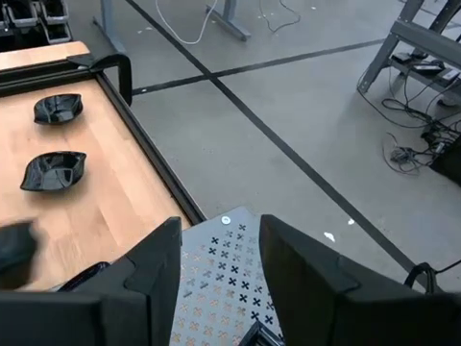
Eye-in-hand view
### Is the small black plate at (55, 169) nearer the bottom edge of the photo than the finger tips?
No.

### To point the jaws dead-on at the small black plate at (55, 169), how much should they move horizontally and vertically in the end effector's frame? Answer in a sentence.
Move 8.8 inches to the left and 4.4 inches down.

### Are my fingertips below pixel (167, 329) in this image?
No.

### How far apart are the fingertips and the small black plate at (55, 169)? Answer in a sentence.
That's about 17.5 inches.

